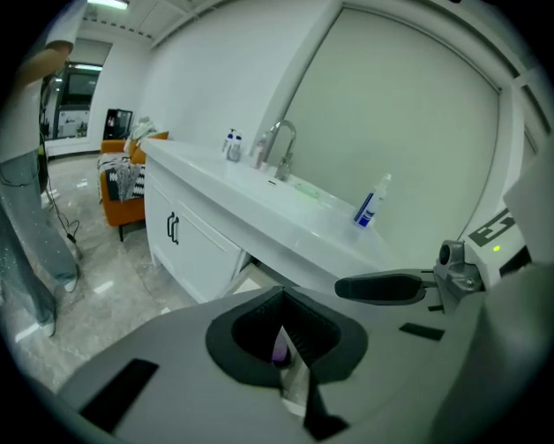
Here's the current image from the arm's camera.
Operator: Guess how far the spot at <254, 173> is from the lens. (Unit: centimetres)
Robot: I'd say 61.6 centimetres.
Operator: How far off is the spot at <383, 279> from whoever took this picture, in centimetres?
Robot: 11.0 centimetres from the camera.
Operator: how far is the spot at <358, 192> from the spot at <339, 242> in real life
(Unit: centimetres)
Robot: The distance is about 68.4 centimetres.
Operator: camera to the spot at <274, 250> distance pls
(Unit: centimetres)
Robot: 27.5 centimetres, roughly.
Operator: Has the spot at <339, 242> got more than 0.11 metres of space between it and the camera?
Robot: Yes.
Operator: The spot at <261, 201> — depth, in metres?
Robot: Estimated at 0.221 metres.
